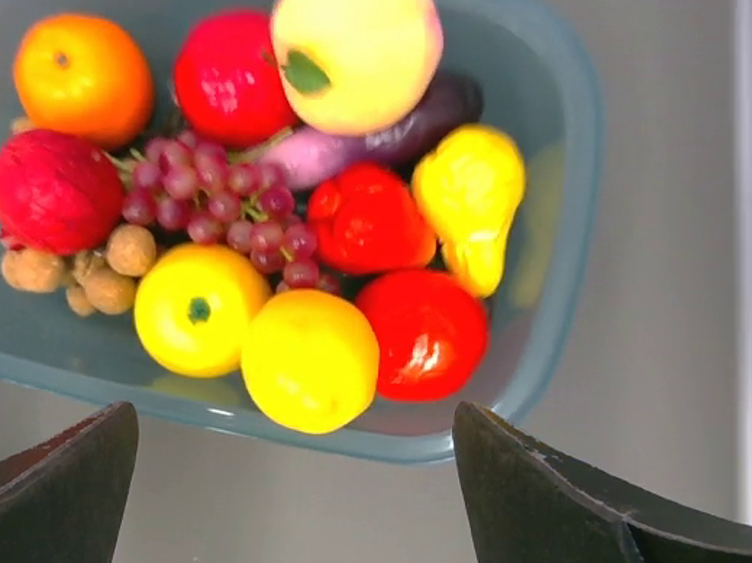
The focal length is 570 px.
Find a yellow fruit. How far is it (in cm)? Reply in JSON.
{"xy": [310, 356], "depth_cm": 25.6}
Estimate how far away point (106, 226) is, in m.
0.303
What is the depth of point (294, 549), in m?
0.368
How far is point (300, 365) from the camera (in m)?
0.255
